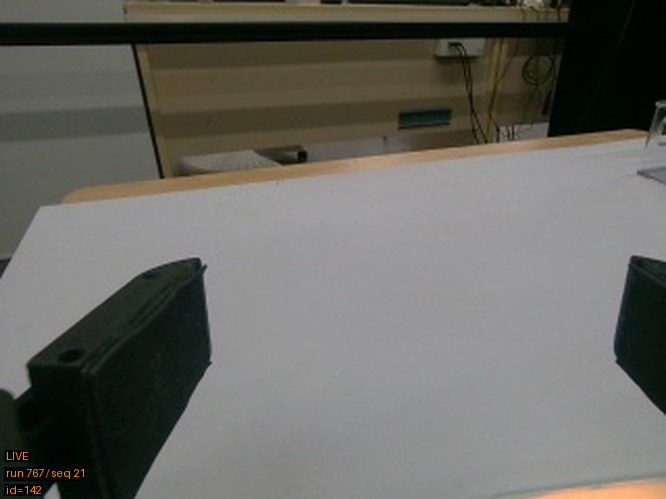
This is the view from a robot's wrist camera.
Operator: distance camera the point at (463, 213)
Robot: 37.8 cm
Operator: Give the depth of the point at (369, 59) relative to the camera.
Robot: 144.7 cm
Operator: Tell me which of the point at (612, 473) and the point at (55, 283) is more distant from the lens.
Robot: the point at (55, 283)
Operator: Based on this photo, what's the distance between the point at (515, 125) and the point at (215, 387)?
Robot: 177.5 cm
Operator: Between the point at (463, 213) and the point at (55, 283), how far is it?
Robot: 30.1 cm
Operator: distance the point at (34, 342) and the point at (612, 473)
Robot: 28.0 cm
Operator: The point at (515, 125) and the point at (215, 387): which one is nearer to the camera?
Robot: the point at (215, 387)
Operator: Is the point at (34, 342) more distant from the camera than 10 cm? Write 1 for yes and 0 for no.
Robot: 1
